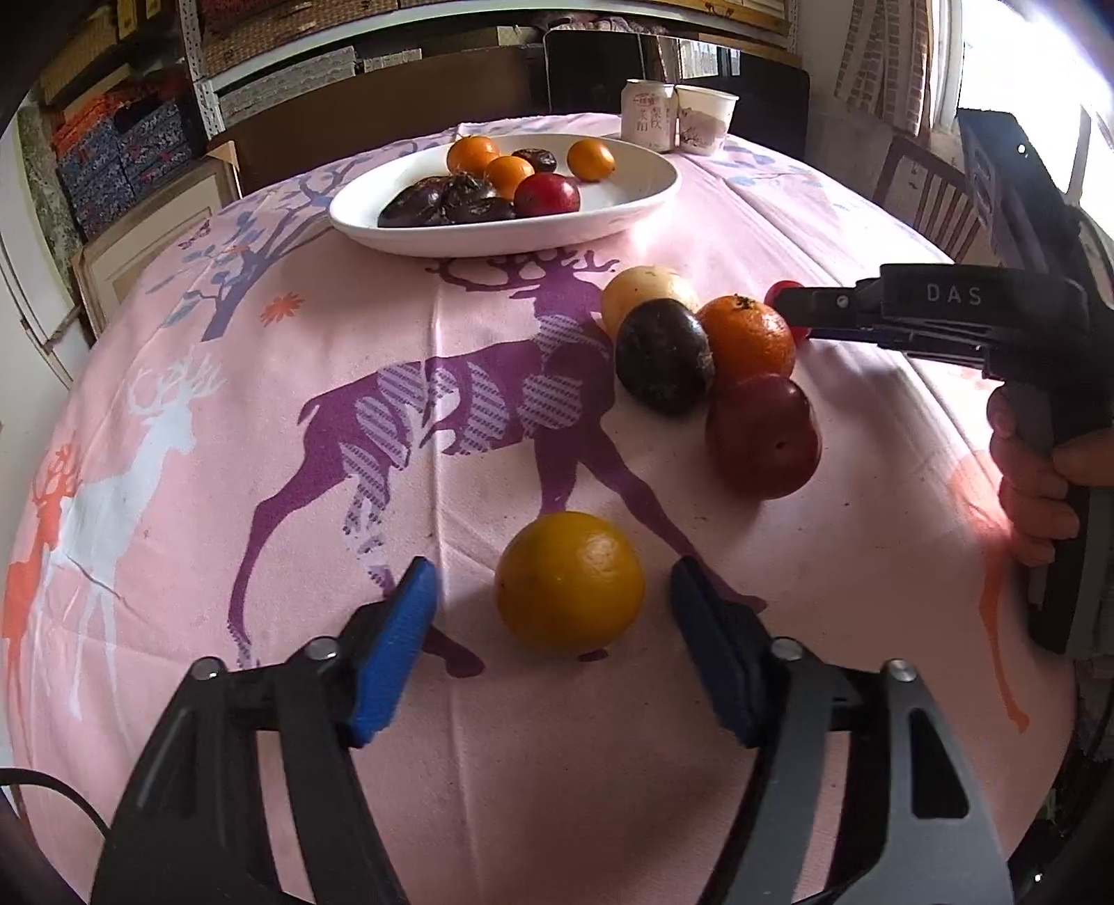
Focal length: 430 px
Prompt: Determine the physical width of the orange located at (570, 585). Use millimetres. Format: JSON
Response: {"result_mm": 36}

